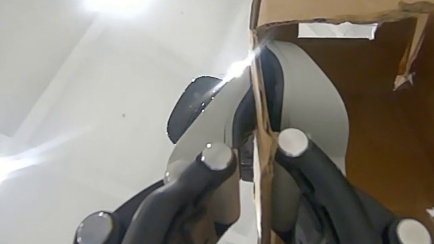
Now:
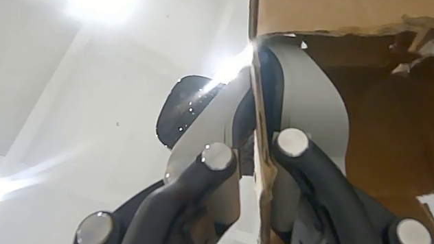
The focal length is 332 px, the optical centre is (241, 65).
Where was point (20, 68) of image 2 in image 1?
[33, 52]
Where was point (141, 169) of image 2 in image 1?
[144, 163]
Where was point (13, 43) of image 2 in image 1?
[29, 27]
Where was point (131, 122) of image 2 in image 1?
[137, 115]
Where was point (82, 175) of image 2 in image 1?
[85, 163]
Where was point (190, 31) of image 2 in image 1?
[203, 29]
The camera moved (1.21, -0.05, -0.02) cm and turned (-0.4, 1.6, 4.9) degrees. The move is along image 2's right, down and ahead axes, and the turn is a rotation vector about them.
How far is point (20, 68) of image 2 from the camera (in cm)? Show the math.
In image 1: (33, 52)
Lens distortion: too large to triangulate
Depth ≈ 331.6 cm
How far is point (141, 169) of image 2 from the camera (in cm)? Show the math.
In image 1: (144, 163)
Lens distortion: small
Corrected for the turn = (144, 163) rotated by (0.4, -1.6, -4.9) degrees = (143, 170)
Disparity in x = 143 - 141 = 2 px, too small to triangulate
Depth ≈ 377.3 cm
